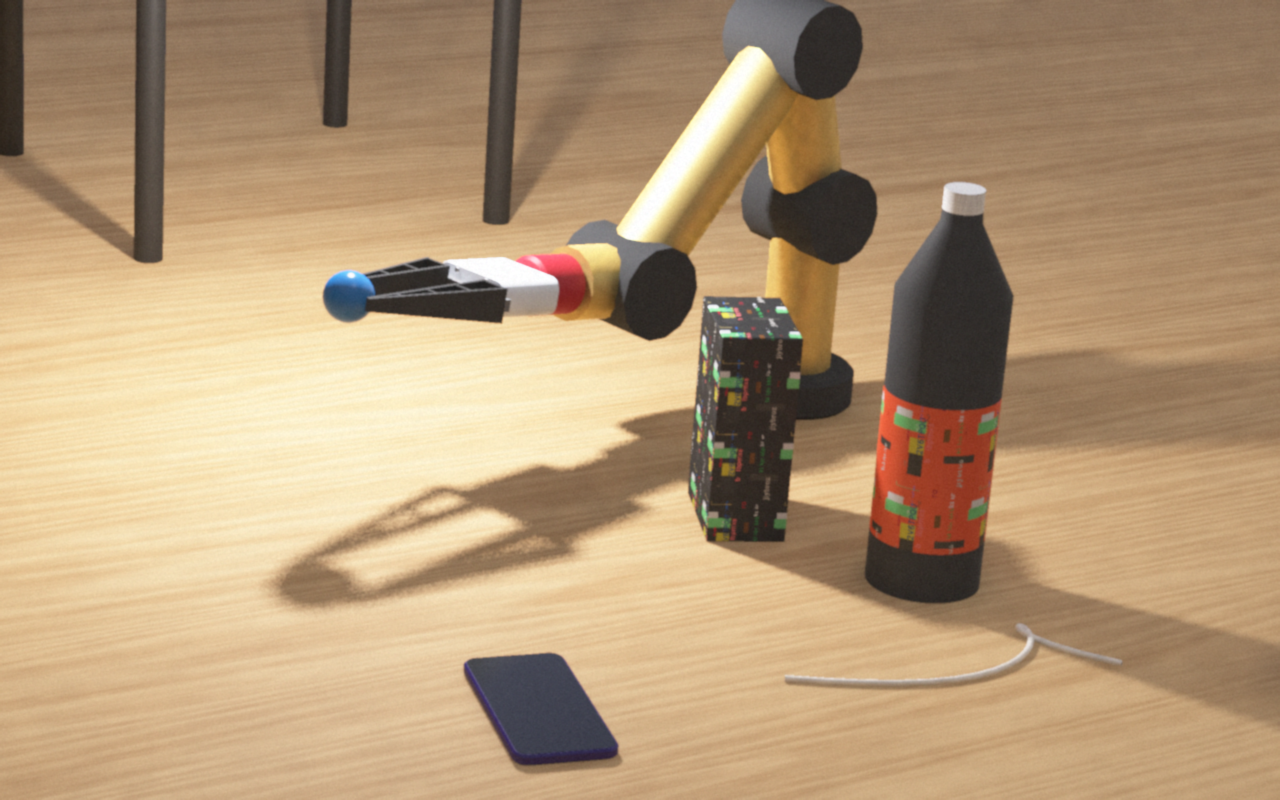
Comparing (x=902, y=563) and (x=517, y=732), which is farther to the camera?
(x=902, y=563)

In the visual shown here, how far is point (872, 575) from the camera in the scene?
225.9 centimetres

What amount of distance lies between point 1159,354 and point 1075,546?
1.641 ft

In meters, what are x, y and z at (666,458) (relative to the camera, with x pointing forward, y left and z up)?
(2.478, -0.022, -0.048)

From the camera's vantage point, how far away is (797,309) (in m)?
2.57

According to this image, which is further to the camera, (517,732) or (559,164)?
(559,164)

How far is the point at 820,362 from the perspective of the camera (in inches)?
102.09

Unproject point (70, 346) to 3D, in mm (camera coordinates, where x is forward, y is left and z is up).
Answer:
(2631, 501, 47)

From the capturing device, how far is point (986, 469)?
7.283ft

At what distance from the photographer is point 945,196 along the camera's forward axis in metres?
2.17

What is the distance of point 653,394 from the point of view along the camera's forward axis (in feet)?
8.59

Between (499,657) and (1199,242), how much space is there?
132.9 centimetres

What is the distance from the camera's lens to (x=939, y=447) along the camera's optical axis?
7.200 ft

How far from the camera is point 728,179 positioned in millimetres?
2463

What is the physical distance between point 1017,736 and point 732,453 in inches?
14.50

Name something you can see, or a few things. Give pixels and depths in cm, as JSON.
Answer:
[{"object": "ball", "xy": [347, 296], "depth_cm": 224.2}, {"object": "box", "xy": [744, 418], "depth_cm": 228.7}]

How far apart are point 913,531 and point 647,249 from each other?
0.36m

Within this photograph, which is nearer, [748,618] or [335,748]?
[335,748]
